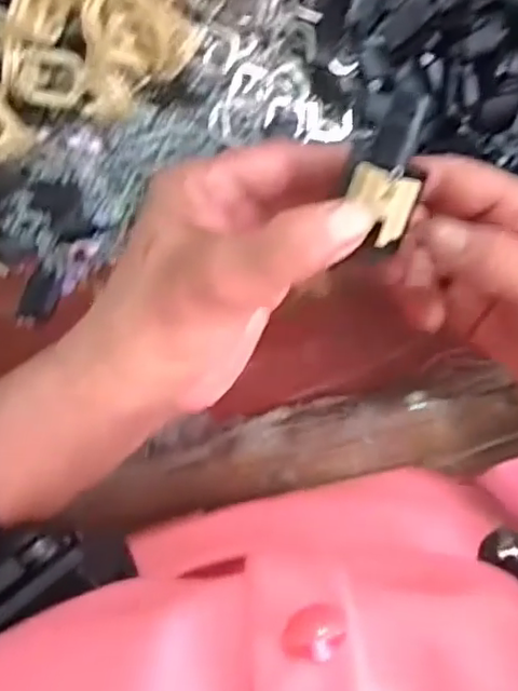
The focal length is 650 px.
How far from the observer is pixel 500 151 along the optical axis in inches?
11.23

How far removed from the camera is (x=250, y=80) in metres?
0.282

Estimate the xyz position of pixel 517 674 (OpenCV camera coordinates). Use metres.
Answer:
(0.058, 0.072, 0.148)

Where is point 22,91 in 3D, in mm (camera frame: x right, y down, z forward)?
(-96, -104, 268)

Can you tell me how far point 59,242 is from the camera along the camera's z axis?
293mm

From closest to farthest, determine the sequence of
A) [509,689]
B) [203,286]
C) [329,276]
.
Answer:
[509,689], [203,286], [329,276]

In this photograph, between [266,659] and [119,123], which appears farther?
[119,123]

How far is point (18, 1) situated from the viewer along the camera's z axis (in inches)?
9.77

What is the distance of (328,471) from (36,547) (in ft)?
0.413

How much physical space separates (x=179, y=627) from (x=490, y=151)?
237mm

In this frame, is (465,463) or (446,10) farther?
(465,463)

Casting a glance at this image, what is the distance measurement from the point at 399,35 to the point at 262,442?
0.192m

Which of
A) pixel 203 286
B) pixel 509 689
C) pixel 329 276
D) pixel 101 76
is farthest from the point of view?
pixel 329 276

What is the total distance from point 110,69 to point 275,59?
0.072 metres

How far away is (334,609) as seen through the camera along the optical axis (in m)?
0.155

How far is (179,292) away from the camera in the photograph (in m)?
0.191

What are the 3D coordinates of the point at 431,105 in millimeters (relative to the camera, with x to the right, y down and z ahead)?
(77, -108, 277)

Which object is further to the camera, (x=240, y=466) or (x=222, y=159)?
(x=240, y=466)

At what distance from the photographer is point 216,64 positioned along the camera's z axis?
27.7cm

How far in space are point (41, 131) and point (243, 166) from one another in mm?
116

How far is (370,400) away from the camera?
310 mm

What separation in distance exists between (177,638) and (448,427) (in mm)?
188

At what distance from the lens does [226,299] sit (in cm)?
18.8
